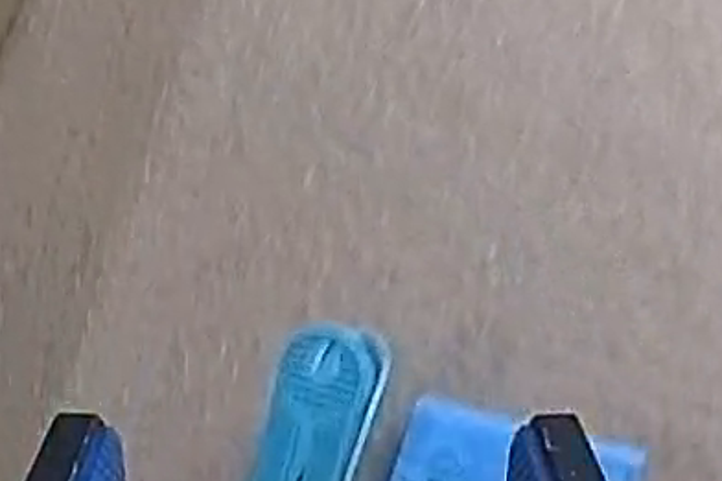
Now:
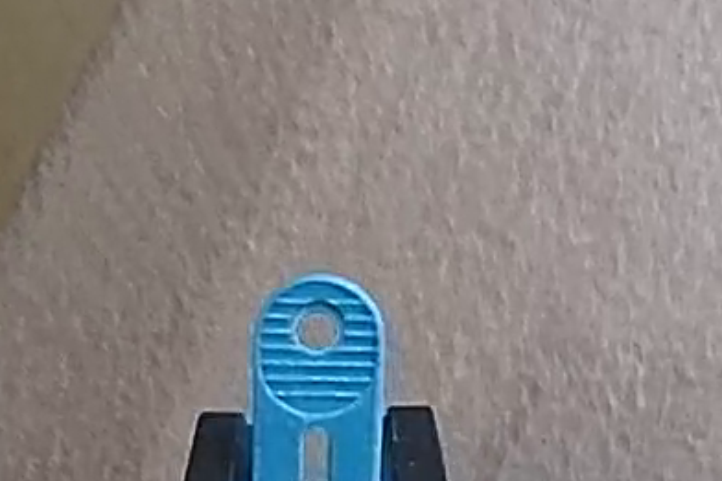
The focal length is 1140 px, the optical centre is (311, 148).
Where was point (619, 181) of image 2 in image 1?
[466, 79]
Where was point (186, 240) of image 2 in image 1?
[92, 180]
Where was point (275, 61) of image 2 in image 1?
[161, 14]
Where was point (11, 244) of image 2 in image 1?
out of view
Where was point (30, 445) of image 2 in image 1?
out of view
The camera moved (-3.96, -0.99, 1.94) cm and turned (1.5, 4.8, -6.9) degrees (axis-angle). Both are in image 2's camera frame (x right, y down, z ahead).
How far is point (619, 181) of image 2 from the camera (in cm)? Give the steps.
In image 1: (466, 79)
Lens distortion: too large to triangulate
Estimated depth ≈ 18.4 cm
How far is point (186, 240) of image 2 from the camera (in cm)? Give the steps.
In image 1: (92, 180)
Lens distortion: small
Corrected for the turn = (92, 180) rotated by (-1.5, -4.8, 6.9) degrees = (-13, 178)
Disparity in x = -13 - 186 = -199 px
Pixels from centre = -13 - 311 = -324 px
Depth = (focal length * move right - pixels from centre * move ahead) / disparity = (1140 * (-3.96) - (-324) * 1.94) / (-199) = (-4514.4 - (-628.56)) / (-199) = -3885.84 / (-199) = 19.5 cm
